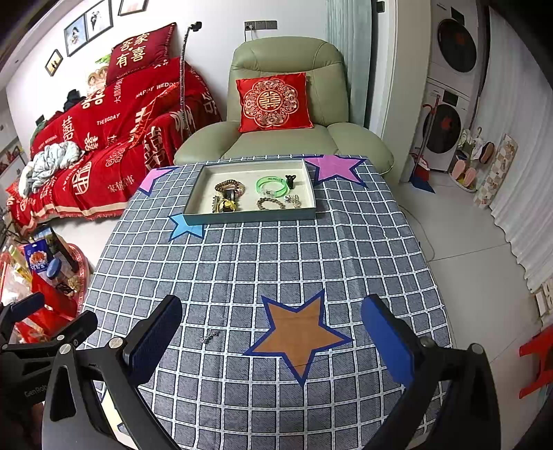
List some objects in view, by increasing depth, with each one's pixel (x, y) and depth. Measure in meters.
- shallow rectangular tray: [197, 210], 0.493 m
- small silver jewelry: [294, 199], 0.499 m
- green bracelet: [284, 190], 0.513 m
- brown beaded bracelet: [239, 188], 0.529 m
- green leather armchair: [332, 133], 0.998 m
- red square pillow: [277, 102], 1.004 m

